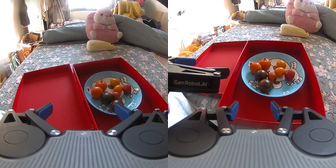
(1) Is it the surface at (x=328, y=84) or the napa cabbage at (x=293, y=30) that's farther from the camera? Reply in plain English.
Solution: The napa cabbage at (x=293, y=30) lies farther out.
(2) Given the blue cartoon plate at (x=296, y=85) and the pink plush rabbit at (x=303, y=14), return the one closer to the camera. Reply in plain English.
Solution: Closer: the blue cartoon plate
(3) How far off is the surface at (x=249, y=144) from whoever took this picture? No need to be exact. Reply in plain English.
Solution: I'd estimate 0.05m.
